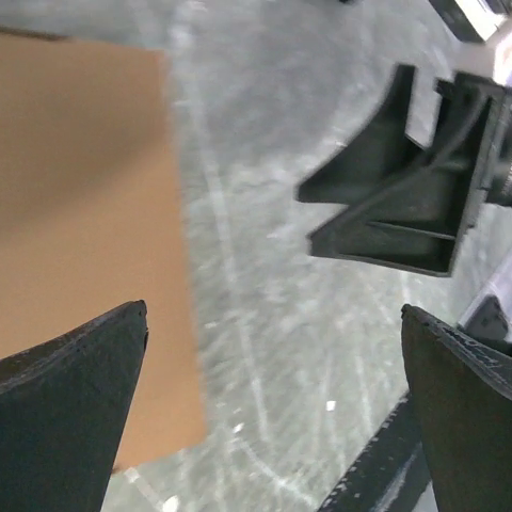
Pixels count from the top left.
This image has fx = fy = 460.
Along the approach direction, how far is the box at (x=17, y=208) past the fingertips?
9.5 cm

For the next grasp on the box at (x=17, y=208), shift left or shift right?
left

